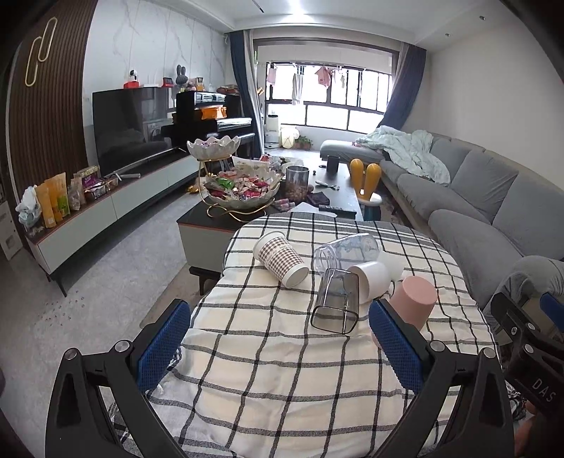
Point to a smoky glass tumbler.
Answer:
[337, 301]

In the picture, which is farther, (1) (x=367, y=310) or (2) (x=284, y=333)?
(1) (x=367, y=310)

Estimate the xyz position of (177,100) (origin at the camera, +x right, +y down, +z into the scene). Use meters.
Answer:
(-1.168, -1.590, 1.891)

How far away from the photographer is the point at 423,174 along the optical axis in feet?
5.334

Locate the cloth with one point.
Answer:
(282, 370)

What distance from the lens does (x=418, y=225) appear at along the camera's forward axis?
1.259m

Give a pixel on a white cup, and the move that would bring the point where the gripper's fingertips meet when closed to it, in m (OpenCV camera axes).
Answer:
[370,280], offset (0.147, 0.031, 0.195)

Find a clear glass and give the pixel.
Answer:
[347, 252]

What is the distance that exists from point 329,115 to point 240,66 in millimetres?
2246

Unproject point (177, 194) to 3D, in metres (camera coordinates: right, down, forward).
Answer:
(-1.081, -0.481, 2.083)

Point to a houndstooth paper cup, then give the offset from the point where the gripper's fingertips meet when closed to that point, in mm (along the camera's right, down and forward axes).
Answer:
[280,259], offset (1, -1, 243)

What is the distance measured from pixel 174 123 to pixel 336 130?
3.431m

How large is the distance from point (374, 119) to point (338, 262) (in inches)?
187.80

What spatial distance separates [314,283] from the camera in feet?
1.309

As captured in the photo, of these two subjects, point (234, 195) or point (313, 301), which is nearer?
point (313, 301)

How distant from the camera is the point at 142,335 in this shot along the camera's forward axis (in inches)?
2.69

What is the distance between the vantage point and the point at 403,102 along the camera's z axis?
2440 millimetres

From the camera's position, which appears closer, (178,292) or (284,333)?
(284,333)

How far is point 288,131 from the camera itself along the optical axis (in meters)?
4.366

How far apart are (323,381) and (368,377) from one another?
0.214 feet

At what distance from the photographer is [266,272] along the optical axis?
1.368 ft

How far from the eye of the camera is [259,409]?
0.661 ft

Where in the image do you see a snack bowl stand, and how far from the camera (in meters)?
(241, 192), 0.760 meters
